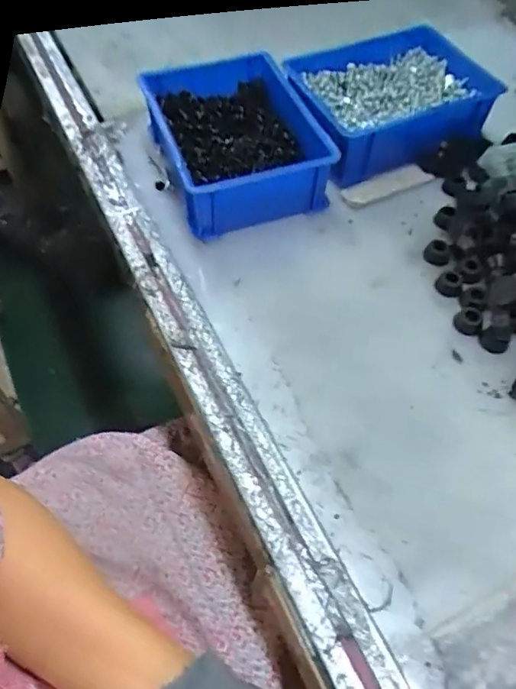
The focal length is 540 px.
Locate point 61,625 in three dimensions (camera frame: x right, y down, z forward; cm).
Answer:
(-11.6, 16.6, 31.8)

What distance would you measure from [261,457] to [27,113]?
111.8cm

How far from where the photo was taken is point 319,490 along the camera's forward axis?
0.385m

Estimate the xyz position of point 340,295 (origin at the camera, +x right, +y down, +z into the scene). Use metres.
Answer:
(0.075, -0.045, 0.489)

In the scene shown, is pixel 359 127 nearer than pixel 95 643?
No

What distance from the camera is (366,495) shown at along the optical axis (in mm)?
383

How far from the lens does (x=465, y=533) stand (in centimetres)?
37.0

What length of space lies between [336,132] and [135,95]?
9.70 inches

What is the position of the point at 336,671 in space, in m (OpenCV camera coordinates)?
(0.047, 0.197, 0.324)

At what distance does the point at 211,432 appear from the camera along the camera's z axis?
1.342 feet

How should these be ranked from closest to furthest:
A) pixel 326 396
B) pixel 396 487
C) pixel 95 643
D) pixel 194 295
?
pixel 95 643 < pixel 396 487 < pixel 326 396 < pixel 194 295

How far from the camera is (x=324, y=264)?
50.9 centimetres

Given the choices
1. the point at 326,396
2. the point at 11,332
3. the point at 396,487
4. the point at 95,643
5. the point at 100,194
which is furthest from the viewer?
the point at 11,332

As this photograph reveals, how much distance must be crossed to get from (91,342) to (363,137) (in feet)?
3.140

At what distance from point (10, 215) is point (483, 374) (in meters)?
1.183

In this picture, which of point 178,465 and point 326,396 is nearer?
point 326,396

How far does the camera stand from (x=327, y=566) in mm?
356

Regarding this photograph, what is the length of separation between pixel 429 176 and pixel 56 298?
3.304 ft

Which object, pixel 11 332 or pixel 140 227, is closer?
pixel 140 227

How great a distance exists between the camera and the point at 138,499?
1.548 ft

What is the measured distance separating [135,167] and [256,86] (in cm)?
15.1

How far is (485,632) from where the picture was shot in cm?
33.9

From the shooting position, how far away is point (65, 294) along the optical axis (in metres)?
1.320
